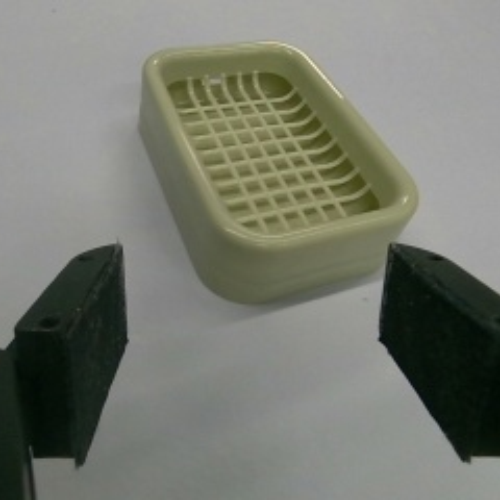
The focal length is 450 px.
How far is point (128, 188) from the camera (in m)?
0.198
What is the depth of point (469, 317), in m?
0.073
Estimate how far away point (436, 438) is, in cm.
14.7
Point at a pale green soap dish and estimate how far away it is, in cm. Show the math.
Location: (290, 190)
Opposite edges: (167, 201), (364, 122)
Span in the image = √((364 − 167)² + (201 − 122)²) = 212 px
True span ≈ 9.0 cm
Depth = focal length × true span ÷ span in the image = 450 × 9.0 ÷ 212 = 19.1 cm
